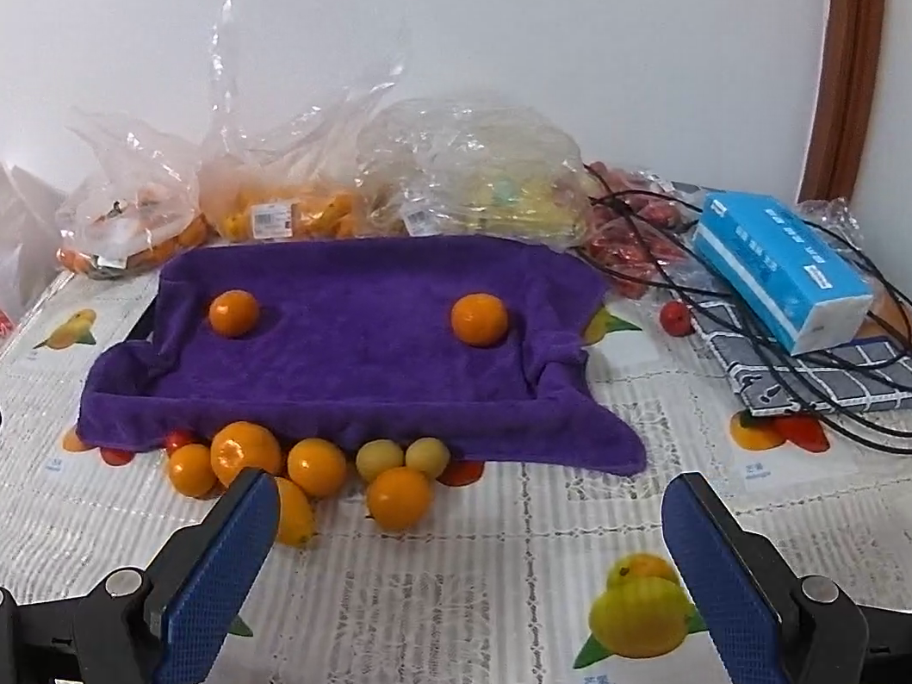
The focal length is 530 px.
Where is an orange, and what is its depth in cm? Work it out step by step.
Position in the image: (481, 315)
Opposite edges: (450, 320), (508, 320)
Span in pixels = 508 - 450 = 58 px
True span ≈ 4.2 cm
Depth = focal length · true span / span in pixels = 530 · 4.2 / 58 = 38.4 cm
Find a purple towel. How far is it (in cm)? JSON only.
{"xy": [352, 354], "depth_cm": 38.8}
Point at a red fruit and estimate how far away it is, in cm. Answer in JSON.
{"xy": [677, 323], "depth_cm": 39.7}
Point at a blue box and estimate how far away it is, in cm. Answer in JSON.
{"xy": [797, 284], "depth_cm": 33.7}
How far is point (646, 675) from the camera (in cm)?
20.2
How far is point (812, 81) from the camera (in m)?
0.51
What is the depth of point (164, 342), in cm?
38.9
